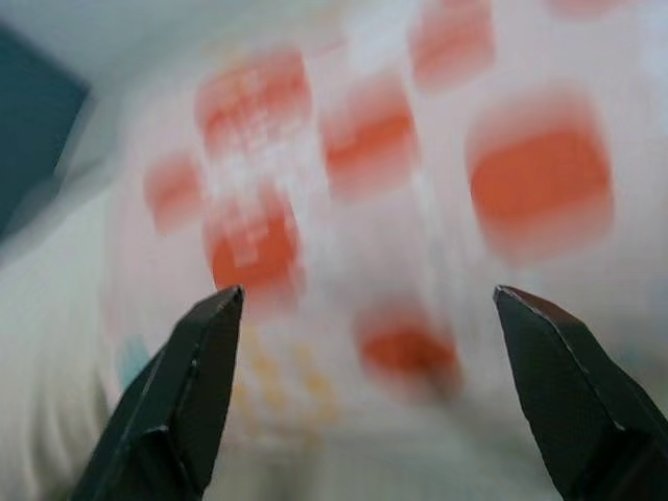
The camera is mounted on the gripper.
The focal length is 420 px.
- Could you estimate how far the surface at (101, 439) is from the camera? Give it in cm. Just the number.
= 6.6
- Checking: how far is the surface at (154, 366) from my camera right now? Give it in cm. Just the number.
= 7.7
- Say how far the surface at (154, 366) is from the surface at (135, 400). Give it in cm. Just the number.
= 0.7
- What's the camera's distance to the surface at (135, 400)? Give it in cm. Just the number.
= 7.2
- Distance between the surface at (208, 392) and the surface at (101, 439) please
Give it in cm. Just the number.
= 2.0
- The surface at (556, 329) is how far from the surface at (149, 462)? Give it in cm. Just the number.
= 7.8
